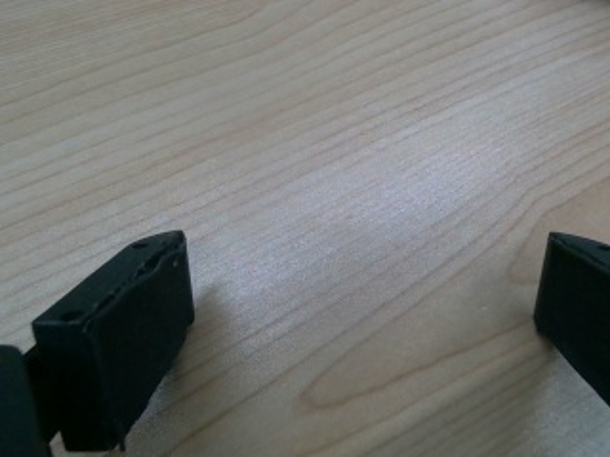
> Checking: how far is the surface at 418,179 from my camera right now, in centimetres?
11.8 centimetres
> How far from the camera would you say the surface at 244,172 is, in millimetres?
122 millimetres
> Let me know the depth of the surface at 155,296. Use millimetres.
76 millimetres
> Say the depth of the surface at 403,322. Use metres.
0.099 metres
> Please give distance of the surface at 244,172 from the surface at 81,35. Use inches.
3.5 inches
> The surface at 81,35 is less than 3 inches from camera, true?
No
